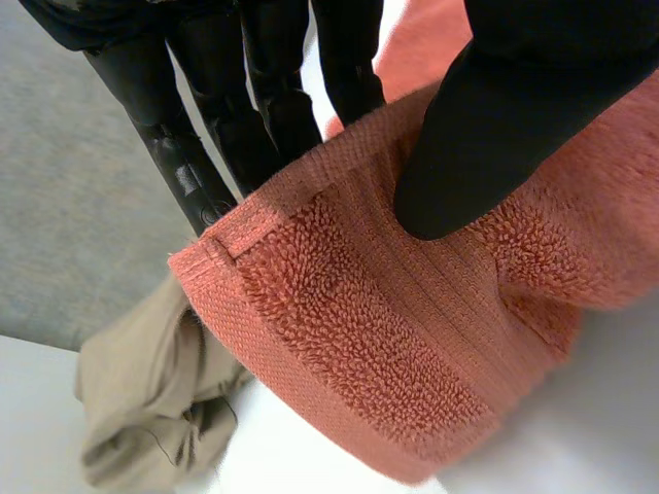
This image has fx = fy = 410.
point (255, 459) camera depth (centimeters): 33.3
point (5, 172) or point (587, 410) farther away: point (5, 172)
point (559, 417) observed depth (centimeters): 17.3
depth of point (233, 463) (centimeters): 35.7
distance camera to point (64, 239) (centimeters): 59.9
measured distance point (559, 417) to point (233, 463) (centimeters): 28.7
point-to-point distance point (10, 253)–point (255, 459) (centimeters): 49.3
